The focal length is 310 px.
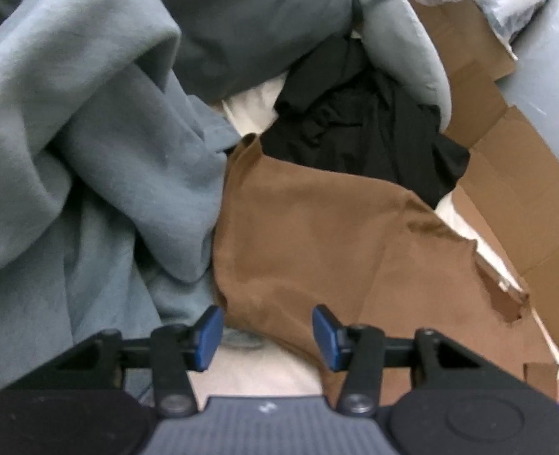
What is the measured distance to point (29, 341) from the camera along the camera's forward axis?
0.285 ft

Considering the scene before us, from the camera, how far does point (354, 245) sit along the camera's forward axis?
295mm

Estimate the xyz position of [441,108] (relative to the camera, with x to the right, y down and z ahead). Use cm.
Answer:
(22.1, -16.4, 35.9)

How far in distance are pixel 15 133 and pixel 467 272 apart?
476 millimetres

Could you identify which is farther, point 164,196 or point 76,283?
point 164,196

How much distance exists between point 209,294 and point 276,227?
9.2 centimetres

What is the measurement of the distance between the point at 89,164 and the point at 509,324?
1.853 feet

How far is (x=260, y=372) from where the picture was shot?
0.216 meters

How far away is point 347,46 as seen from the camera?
33.7 cm

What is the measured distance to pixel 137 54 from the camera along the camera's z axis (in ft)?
0.298

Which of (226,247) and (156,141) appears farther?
(226,247)

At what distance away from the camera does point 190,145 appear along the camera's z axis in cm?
18.6

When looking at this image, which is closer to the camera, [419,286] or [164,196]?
[164,196]

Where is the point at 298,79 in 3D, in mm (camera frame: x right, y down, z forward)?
(22, -167, 321)

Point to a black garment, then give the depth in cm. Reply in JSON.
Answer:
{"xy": [358, 129], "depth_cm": 34.2}

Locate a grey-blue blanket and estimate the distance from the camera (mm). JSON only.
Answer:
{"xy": [74, 146], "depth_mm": 103}

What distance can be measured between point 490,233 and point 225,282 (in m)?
0.588

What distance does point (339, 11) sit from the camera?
30.5 cm

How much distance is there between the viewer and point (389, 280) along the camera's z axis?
29.8 centimetres
